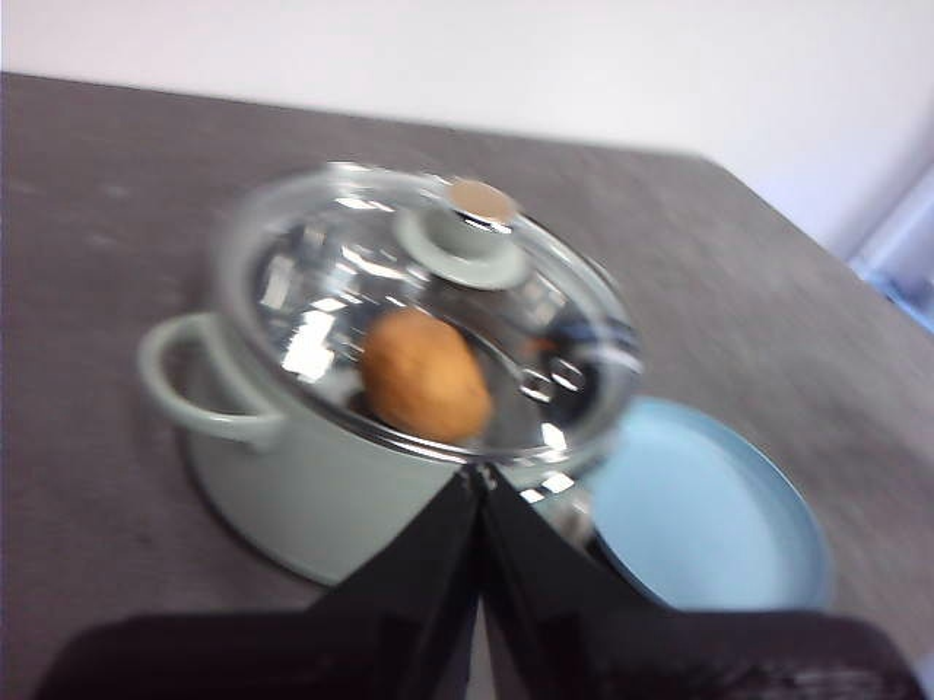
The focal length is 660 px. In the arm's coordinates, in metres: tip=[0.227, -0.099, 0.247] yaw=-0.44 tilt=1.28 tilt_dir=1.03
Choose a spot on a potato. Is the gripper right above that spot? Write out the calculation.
Potato: pixel (423, 378)
Where the gripper would land: below the picture
Offset right in the picture ≈ 0.014 m
Offset up in the picture ≈ 0.196 m
Picture right, in the arm's axes = (cos(yaw), sin(yaw)) = (cos(-0.44), sin(-0.44)) = (0.905, -0.426)
Picture up, in the arm's axes = (-sin(yaw), cos(yaw)) = (0.426, 0.905)
Move = offset right * picture right + offset up * picture up = 0.014 * (0.905, -0.426) + 0.196 * (0.426, 0.905) = (0.096, 0.171) m
Target = tip + move = (0.227, -0.099) + (0.096, 0.171) = (0.323, 0.072) m
Distance to move = sqrt(0.096^2 + 0.171^2) = 0.196 m
Lined up (within 0.02 m)? 0.196 >= 0.02, so no
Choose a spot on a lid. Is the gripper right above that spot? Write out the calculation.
Lid: pixel (289, 261)
Where the gripper would land: below the picture
Offset right in the picture ≈ -0.072 m
Offset up in the picture ≈ 0.233 m
Picture right, in the arm's axes = (cos(yaw), sin(yaw)) = (cos(-0.44), sin(-0.44)) = (0.905, -0.426)
Picture up, in the arm's axes = (-sin(yaw), cos(yaw)) = (0.426, 0.905)
Move = offset right * picture right + offset up * picture up = -0.072 * (0.905, -0.426) + 0.233 * (0.426, 0.905) = (0.034, 0.242) m
Target = tip + move = (0.227, -0.099) + (0.034, 0.242) = (0.261, 0.143) m
Distance to move = sqrt(0.034^2 + 0.242^2) = 0.244 m
Lined up (within 0.02 m)? 0.244 >= 0.02, so no
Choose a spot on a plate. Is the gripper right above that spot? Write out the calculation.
Plate: pixel (698, 518)
Where the gripper would land: below the picture
Offset right in the picture ≈ 0.248 m
Offset up in the picture ≈ 0.223 m
Picture right, in the arm's axes = (cos(yaw), sin(yaw)) = (cos(-0.44), sin(-0.44)) = (0.905, -0.426)
Picture up, in the arm's axes = (-sin(yaw), cos(yaw)) = (0.426, 0.905)
Move = offset right * picture right + offset up * picture up = 0.248 * (0.905, -0.426) + 0.223 * (0.426, 0.905) = (0.319, 0.096) m
Target = tip + move = (0.227, -0.099) + (0.319, 0.096) = (0.546, -0.003) m
Distance to move = sqrt(0.319^2 + 0.096^2) = 0.333 m
Lined up (within 0.02 m)? 0.333 >= 0.02, so no
